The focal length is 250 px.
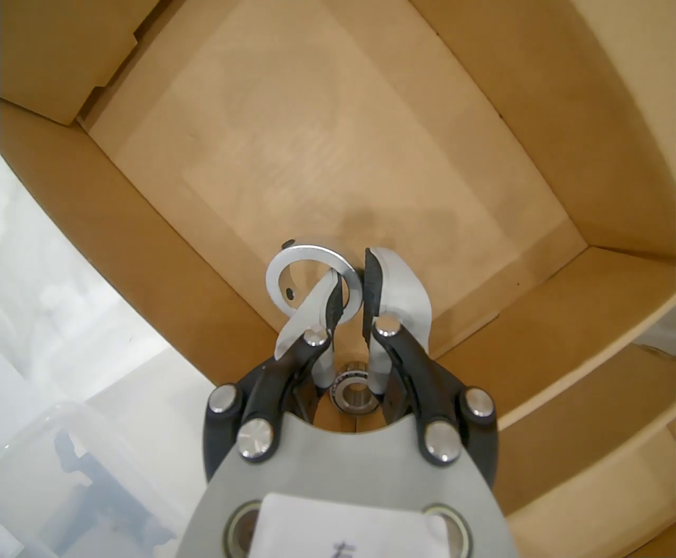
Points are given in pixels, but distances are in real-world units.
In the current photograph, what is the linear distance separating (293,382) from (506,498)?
0.169 metres

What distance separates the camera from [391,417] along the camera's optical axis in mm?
82

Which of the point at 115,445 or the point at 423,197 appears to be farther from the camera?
the point at 115,445

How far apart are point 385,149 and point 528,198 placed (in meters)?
0.093

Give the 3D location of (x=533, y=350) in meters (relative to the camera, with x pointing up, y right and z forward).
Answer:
(-0.044, 0.101, 0.132)

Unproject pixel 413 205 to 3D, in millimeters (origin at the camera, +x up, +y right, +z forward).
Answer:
(39, 44, 159)

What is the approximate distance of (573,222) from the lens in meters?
0.153

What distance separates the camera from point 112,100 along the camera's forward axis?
0.504ft

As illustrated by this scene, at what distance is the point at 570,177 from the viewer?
133mm

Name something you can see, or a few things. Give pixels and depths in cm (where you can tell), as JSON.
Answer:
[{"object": "brown cardboard box", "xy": [370, 131], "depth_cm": 15.0}, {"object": "silver metal ring", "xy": [310, 254]}]

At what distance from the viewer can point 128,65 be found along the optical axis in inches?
5.79

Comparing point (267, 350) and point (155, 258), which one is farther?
point (267, 350)

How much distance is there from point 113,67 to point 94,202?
8.8 centimetres

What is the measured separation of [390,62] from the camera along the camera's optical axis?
0.140m

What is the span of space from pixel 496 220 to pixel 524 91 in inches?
2.72

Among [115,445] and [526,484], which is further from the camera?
[115,445]

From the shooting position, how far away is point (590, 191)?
0.418 ft

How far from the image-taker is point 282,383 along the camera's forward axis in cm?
7.2
